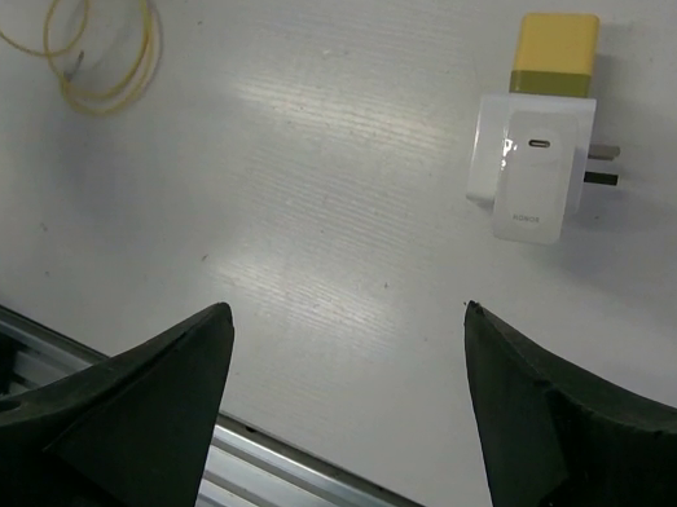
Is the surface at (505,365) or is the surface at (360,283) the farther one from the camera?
surface at (360,283)
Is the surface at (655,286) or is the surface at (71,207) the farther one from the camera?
surface at (71,207)
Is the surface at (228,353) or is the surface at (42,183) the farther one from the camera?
surface at (42,183)
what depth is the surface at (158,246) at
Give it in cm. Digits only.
41.5
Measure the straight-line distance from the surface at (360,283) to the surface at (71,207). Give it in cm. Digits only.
26.6
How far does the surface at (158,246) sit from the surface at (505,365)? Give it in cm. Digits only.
36.1
